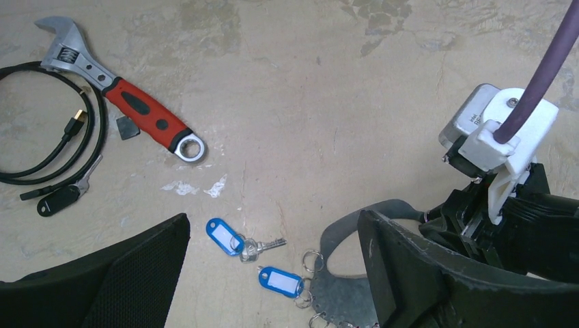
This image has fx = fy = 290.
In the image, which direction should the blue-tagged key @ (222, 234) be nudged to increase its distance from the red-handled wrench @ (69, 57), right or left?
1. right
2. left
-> 1
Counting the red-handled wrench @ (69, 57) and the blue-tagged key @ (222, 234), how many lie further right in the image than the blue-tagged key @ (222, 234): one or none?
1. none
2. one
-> 1
